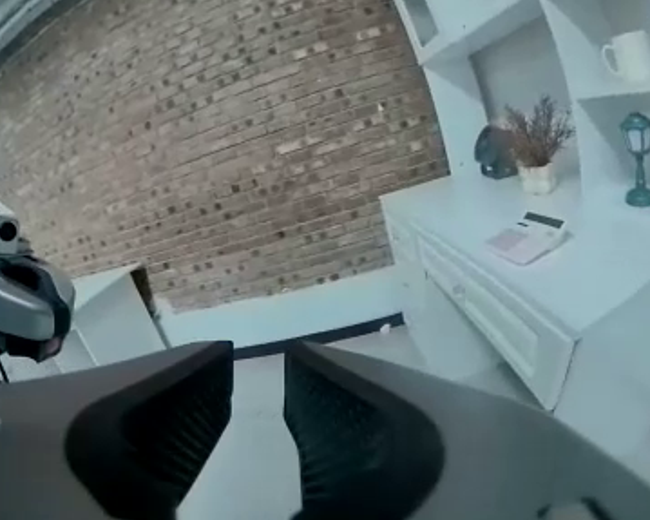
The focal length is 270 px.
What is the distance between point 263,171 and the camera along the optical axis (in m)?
1.26

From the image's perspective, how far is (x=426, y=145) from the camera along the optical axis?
50.89 inches

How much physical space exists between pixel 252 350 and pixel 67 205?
4.865ft

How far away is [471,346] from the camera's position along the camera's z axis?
108.3 cm

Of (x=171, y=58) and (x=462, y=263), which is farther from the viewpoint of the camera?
(x=171, y=58)

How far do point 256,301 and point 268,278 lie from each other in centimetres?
16.6

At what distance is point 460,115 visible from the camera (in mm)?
1118

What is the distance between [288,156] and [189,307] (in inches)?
41.33

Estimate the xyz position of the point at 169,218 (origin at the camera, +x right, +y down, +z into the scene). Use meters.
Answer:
(-0.832, -0.209, 1.305)

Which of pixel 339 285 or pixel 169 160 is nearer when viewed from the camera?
pixel 169 160

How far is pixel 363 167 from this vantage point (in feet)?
4.28

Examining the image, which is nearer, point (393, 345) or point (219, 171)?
point (219, 171)

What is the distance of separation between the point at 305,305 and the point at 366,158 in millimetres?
841

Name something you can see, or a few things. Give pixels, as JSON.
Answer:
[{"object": "mug", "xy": [630, 53]}]

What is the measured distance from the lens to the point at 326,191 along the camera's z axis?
133.0cm

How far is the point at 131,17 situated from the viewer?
867mm

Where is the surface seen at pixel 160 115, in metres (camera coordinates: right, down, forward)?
(-0.821, -0.729, 1.099)

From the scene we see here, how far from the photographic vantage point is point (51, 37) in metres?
0.79
